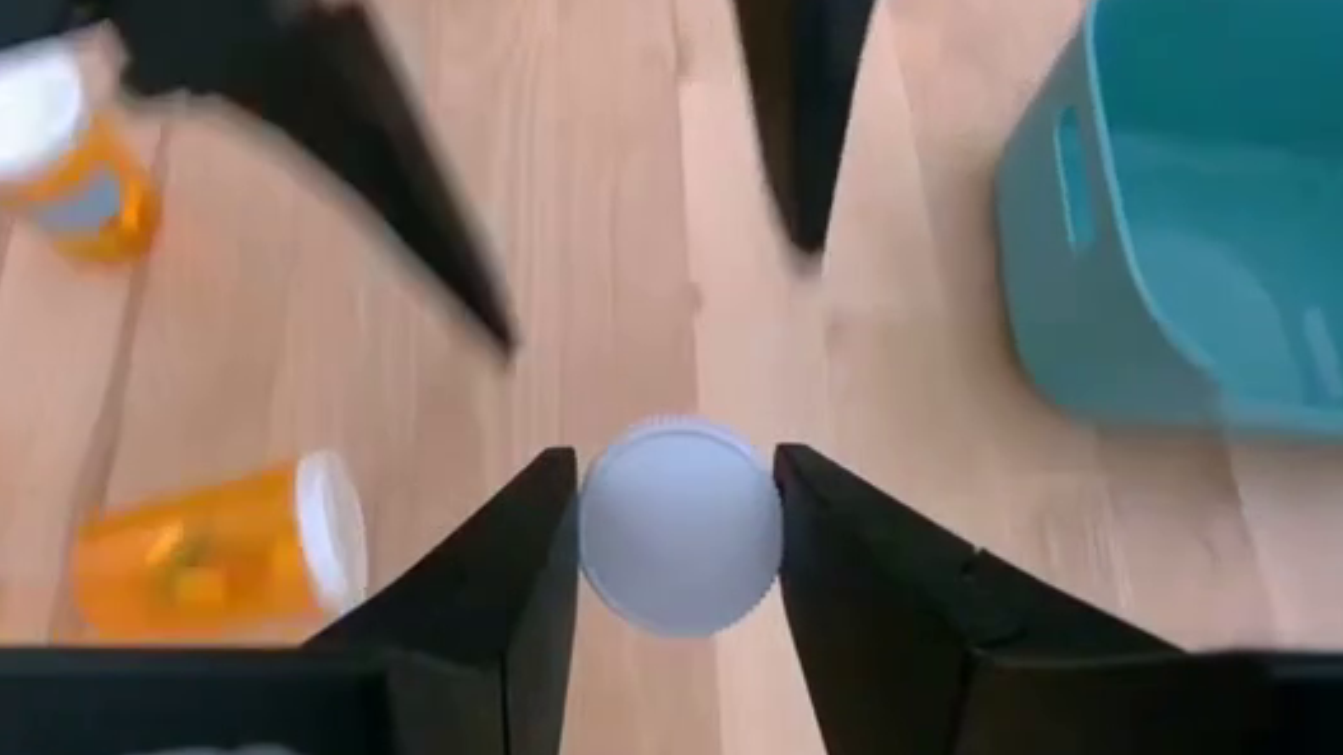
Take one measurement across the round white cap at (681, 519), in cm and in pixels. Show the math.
Real span ≈ 2.6 cm
Edge pixels: (681, 420), (681, 636)
Span in pixels = 636 − 420 = 216 px
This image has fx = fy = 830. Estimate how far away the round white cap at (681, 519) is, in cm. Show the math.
Depth = focal length × real span / span in pixels = 830 × 2.6 / 216 = 10.0 cm
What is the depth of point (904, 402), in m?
0.283
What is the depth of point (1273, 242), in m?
0.317
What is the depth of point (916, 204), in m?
0.312
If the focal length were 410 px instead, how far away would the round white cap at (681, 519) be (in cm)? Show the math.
Depth = focal length × real span / span in pixels = 410 × 2.6 / 216 = 4.9 cm
